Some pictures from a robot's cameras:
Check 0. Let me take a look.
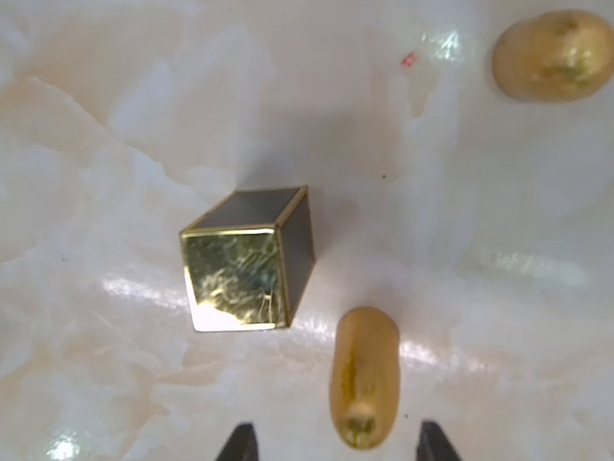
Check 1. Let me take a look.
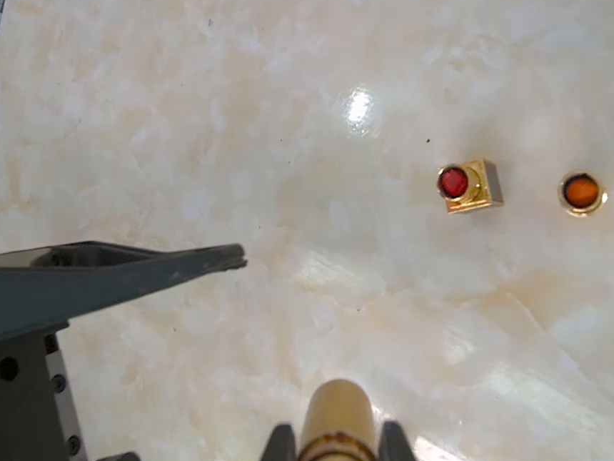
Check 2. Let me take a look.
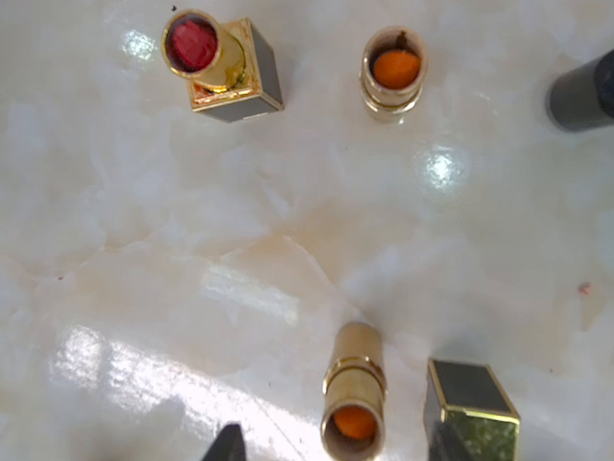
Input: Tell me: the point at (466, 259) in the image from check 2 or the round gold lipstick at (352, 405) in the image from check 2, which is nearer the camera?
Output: Of the point at (466, 259) in the image from check 2 and the round gold lipstick at (352, 405) in the image from check 2, the one in front from the camera's view is the round gold lipstick at (352, 405) in the image from check 2.
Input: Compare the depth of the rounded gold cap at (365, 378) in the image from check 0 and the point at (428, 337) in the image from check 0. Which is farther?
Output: Seen from the camera, of the rounded gold cap at (365, 378) in the image from check 0 and the point at (428, 337) in the image from check 0 the further one is the point at (428, 337) in the image from check 0.
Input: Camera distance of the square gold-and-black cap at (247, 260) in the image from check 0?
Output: The distance between the lens and the square gold-and-black cap at (247, 260) in the image from check 0 is 10.6 cm.
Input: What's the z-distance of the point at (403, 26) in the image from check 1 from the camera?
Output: The distance between the lens and the point at (403, 26) in the image from check 1 is 28.7 cm.
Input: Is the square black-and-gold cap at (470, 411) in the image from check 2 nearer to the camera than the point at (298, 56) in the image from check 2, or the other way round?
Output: Measured from the camera, the closer of the point at (298, 56) in the image from check 2 and the square black-and-gold cap at (470, 411) in the image from check 2 is the square black-and-gold cap at (470, 411) in the image from check 2.
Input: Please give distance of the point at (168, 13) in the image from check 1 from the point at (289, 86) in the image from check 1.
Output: The point at (168, 13) in the image from check 1 and the point at (289, 86) in the image from check 1 sit about 14.2 cm from each other.
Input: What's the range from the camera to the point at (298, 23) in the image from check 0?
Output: From the lens, the point at (298, 23) in the image from check 0 is about 12.5 cm away.
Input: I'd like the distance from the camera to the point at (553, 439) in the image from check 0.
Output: The distance from the camera to the point at (553, 439) in the image from check 0 is 14.5 cm.
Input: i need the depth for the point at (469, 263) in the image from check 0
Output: The camera's distance to the point at (469, 263) in the image from check 0 comes out to 13.5 cm.
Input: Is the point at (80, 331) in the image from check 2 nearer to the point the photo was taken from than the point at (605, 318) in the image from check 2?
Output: no
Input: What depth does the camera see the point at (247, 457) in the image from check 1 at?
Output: The range from the camera to the point at (247, 457) in the image from check 1 is 35.1 cm.
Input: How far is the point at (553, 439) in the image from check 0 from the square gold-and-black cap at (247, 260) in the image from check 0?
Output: Taking depth into account, the point at (553, 439) in the image from check 0 and the square gold-and-black cap at (247, 260) in the image from check 0 are 10.8 cm apart.
